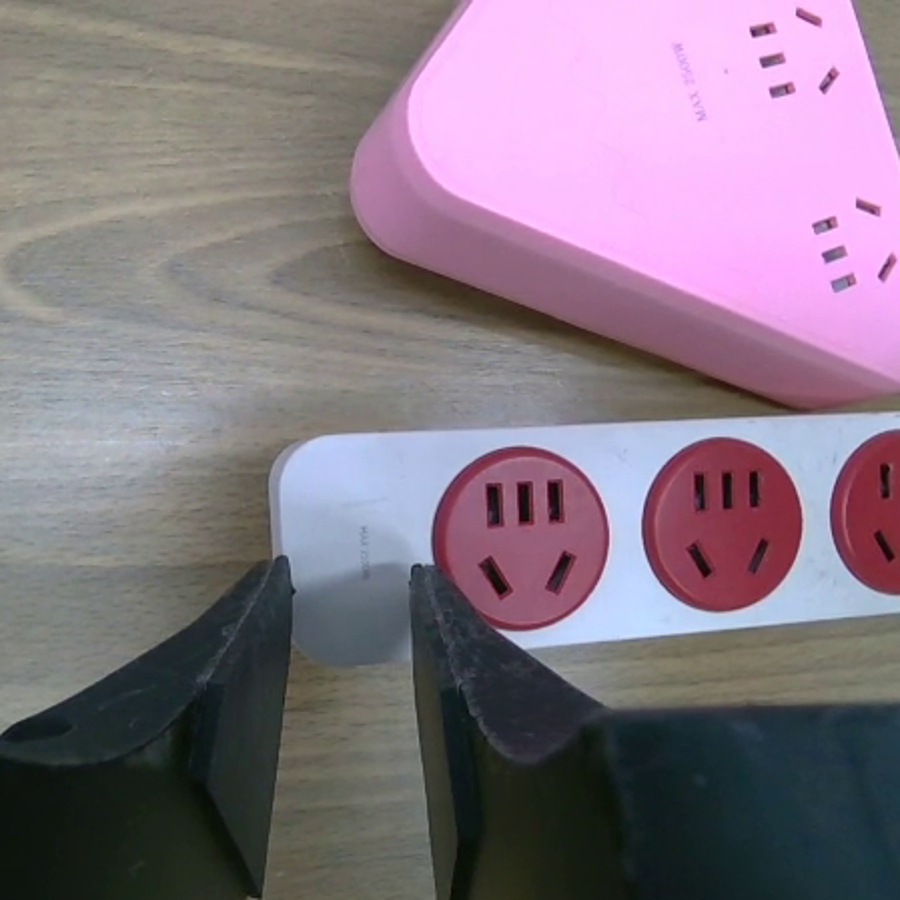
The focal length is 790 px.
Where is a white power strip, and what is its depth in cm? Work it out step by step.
Position in the image: (353, 496)
Edges: (643, 424), (653, 636)
Apparent size = sqrt((653 - 643)**2 + (636 - 424)**2) = 212 px
Physical size ~ 4.4 cm
Distance from the camera = focal length * physical size / apparent size = 790 * 4.4 / 212 = 16.4 cm
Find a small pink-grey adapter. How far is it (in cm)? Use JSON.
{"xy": [670, 175], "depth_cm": 14.8}
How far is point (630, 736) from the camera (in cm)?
3.3
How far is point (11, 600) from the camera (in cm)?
16.8
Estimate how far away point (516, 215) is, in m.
0.137
